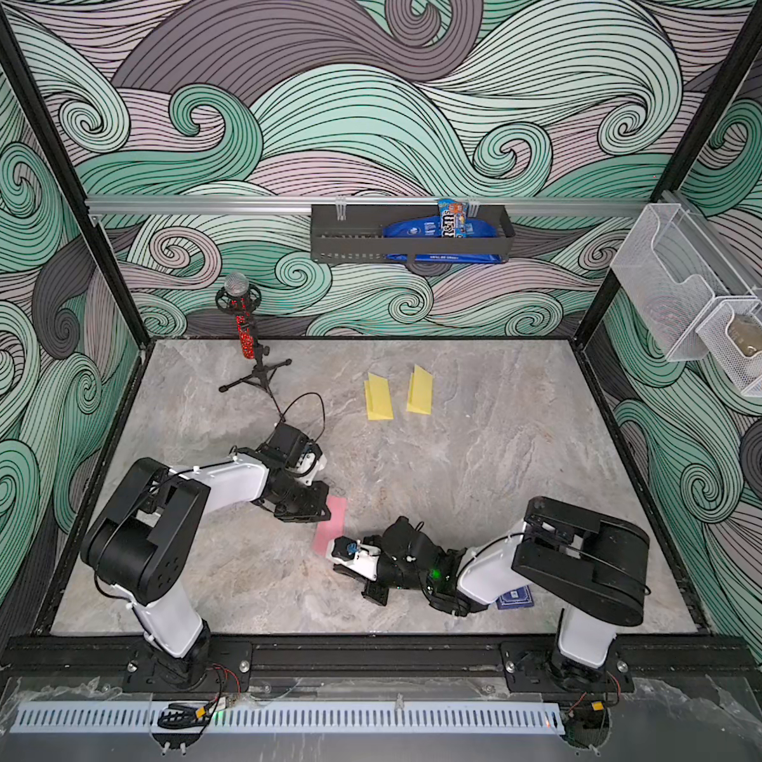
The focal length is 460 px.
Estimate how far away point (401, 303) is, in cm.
120.9
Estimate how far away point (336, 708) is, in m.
0.713
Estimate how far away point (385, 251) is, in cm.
91.0
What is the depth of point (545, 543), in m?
0.530
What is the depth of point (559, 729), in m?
0.697
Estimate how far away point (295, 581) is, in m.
0.843
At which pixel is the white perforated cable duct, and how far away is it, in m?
(31, 717), 0.705 m
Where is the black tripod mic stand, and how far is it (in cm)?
(244, 298), 97.9 cm
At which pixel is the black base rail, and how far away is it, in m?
(16, 663), 0.760 m
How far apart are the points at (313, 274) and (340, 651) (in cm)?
80.4
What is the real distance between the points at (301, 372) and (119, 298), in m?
0.487
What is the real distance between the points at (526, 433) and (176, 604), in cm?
79.7
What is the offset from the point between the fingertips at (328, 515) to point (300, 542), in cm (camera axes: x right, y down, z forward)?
-5.3, 4.3, -3.1
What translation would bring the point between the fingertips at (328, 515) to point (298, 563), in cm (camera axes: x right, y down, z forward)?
-5.5, 7.3, -5.4
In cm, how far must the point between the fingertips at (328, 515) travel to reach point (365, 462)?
14.6
